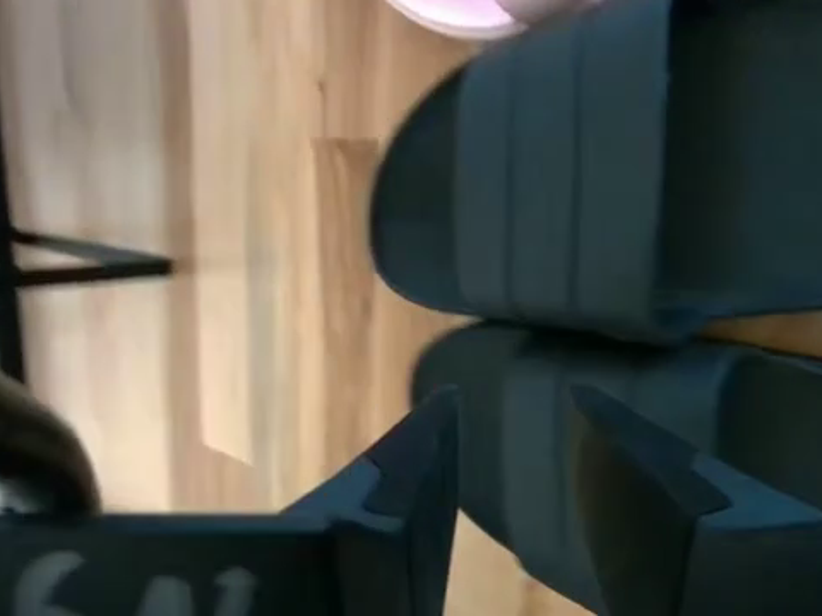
<question>How far to the left or right of where the gripper is pointing is the black slide at (x=690, y=161)? Measure in inches.</question>
<answer>right: 2.1</answer>
<question>What's the tool-frame vertical offset between the gripper's line and the black slide at (x=690, y=161)? Measure in inches.</question>
<answer>up: 1.7</answer>
<question>Report the distance the black slide at (x=690, y=161) lies ahead of the fingertips along the gripper's heading. Measure in inches.</question>
<answer>2.6</answer>
